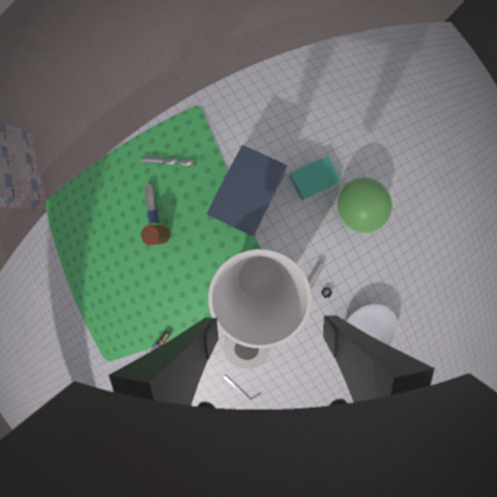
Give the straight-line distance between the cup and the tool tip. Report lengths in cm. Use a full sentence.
From the fingertips, the distance to the cup comes to 15.9cm.

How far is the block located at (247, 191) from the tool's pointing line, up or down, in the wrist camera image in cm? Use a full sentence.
Measured in the wrist cam image, the block located at (247, 191)'s vertical distance from the end effector's aim line is 10.0cm up.

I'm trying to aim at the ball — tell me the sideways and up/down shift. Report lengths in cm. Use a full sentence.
Depth aside, aligning with the ball needs a move of 10.1cm right and 9.0cm up.

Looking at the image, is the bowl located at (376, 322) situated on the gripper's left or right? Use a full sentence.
The side of the gripper that the bowl is on is the right.

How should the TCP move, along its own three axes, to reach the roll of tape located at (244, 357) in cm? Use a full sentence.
Measured from the fingertips in the gripper frame, the roll of tape lies 3.3cm left, 10.3cm down and 15.2cm forward.

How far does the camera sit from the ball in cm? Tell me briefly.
Measured from the camera, the ball is 25.0cm away.

